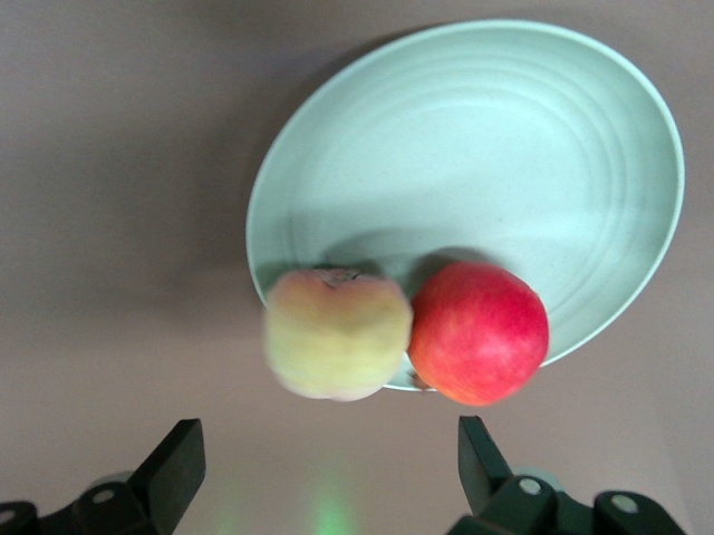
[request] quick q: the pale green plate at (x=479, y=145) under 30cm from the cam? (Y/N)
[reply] Y
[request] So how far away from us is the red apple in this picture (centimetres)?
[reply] 22.0cm from the camera.
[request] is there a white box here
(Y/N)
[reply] N
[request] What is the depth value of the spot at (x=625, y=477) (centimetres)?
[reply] About 43.8cm.
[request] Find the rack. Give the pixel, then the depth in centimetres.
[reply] This photo doesn't show any rack.
